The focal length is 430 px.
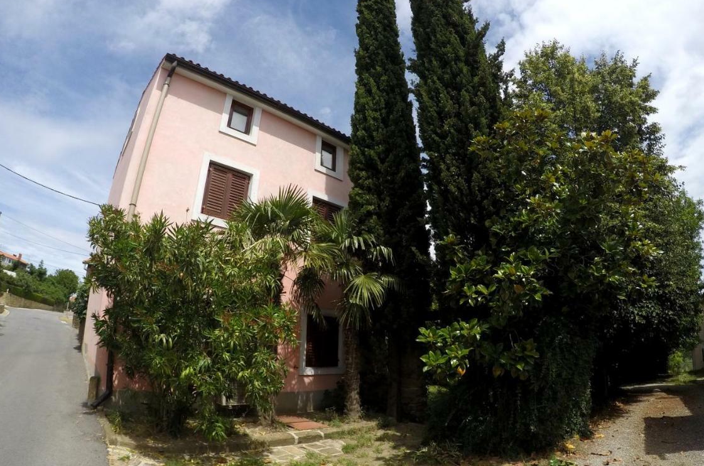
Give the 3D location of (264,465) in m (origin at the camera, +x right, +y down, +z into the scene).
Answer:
(-1.45, 3.82, 7.05)

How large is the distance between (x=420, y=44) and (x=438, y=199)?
408 centimetres

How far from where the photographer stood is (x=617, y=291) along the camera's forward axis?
7.36m

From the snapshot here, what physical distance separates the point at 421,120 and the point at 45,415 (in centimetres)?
939

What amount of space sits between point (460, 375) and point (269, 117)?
9210 millimetres

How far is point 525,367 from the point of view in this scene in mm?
6927

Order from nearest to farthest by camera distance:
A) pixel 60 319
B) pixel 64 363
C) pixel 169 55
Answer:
pixel 169 55
pixel 64 363
pixel 60 319

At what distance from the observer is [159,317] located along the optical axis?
259 inches

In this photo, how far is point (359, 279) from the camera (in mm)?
9614

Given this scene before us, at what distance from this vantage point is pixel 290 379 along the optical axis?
11053 mm

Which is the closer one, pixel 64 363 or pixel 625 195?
pixel 625 195

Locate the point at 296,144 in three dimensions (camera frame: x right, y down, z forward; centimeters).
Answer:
(-171, -274, 1314)

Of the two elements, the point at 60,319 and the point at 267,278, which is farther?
the point at 60,319

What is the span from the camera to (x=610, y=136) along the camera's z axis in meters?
7.18

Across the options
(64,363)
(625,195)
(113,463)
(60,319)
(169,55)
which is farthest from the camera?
(60,319)

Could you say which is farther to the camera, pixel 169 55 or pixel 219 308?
pixel 169 55

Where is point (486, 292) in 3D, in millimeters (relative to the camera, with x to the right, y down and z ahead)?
(2125, 949, 6899)

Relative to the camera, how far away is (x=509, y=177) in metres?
7.88

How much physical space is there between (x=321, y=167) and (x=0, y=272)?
720 inches

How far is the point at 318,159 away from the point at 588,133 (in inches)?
312

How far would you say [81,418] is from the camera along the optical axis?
26.0ft

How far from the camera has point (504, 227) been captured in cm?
751

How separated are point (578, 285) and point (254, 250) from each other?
5.49 m
